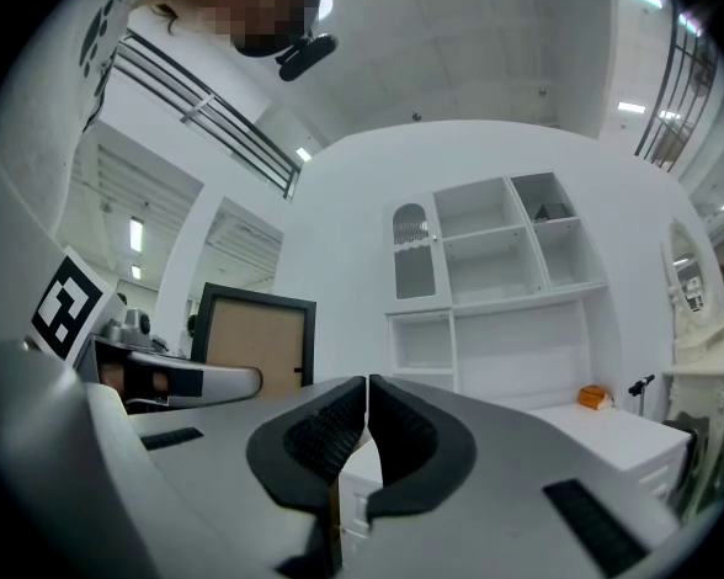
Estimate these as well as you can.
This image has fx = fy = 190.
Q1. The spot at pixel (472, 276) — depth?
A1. 97.4 cm

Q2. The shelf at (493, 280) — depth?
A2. 90.8 cm

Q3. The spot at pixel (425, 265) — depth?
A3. 85.8 cm

